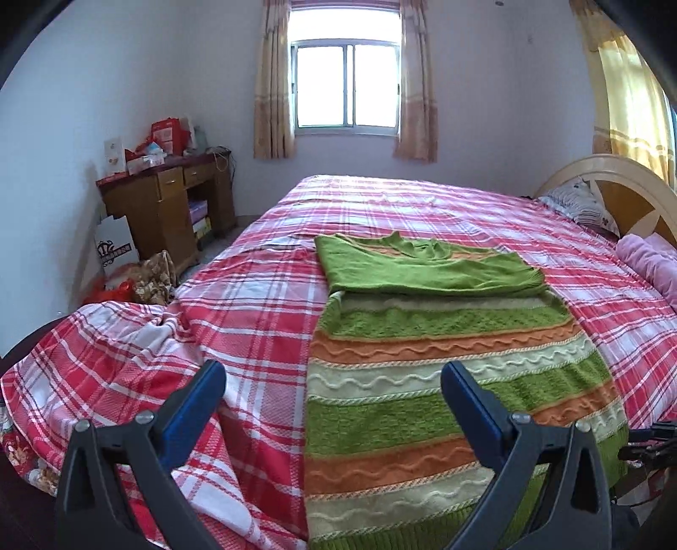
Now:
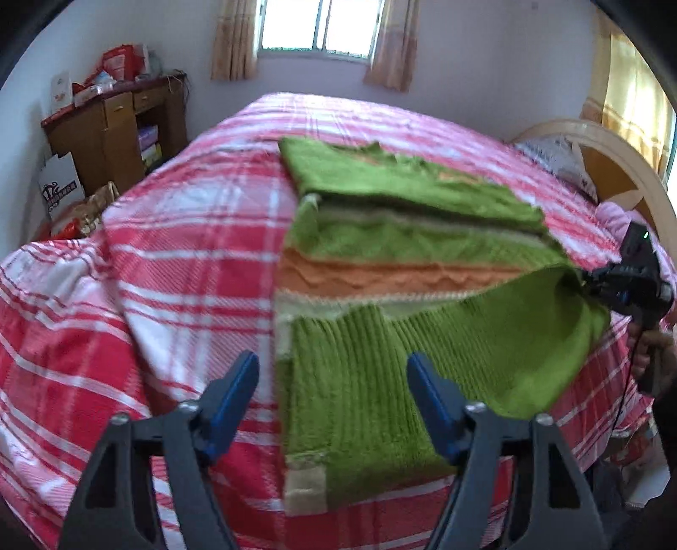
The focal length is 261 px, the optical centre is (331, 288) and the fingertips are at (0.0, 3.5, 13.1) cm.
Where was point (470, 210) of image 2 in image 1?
[469, 288]
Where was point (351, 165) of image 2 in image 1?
[371, 261]
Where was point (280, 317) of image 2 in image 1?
[310, 375]
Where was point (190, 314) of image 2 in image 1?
[252, 371]
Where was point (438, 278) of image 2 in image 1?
[427, 348]
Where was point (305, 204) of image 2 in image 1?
[332, 299]
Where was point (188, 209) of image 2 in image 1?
[247, 298]
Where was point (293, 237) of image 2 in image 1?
[322, 323]
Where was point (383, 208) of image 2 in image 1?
[392, 296]
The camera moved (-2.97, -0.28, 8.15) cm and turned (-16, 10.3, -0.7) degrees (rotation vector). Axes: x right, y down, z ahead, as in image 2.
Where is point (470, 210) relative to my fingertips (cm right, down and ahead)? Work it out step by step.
In image 1: (469, 288)
Lens distortion: too large to triangulate
Depth ≈ 25.4 cm
Right of the camera ≈ 15.7 cm
Down from the camera ≈ -8.7 cm
Offset = (right, down, depth) - fingertips = (15.7, -8.7, 25.4) - (0.0, 3.5, 13.1) = (15.7, -12.2, 12.3) cm
Between the fingers? no
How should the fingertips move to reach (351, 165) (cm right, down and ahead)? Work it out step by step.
In image 1: (371, 261)
Lens distortion: small
With the camera's turn undone = (371, 261) rotated by (16, -10.3, 0.7) degrees = (325, 184)
Parallax in x = 325 - 351 = -26 px
Pixels from centre = 325 - 331 = -6 px
Depth = (focal length · move right - pixels from centre · move ahead) / parallax = (261 · (-2.97) - (-6) · 8.15) / (-26) = (-775.17 - (-48.9)) / (-26) = -726.27 / (-26) = 27.9 cm
Right of the camera ≈ 2.4 cm
Down from the camera ≈ -14.2 cm
Offset = (right, down, depth) - fingertips = (2.4, -14.2, 27.9) - (0.0, 3.5, 13.1) = (2.4, -17.7, 14.8) cm
Between the fingers? no
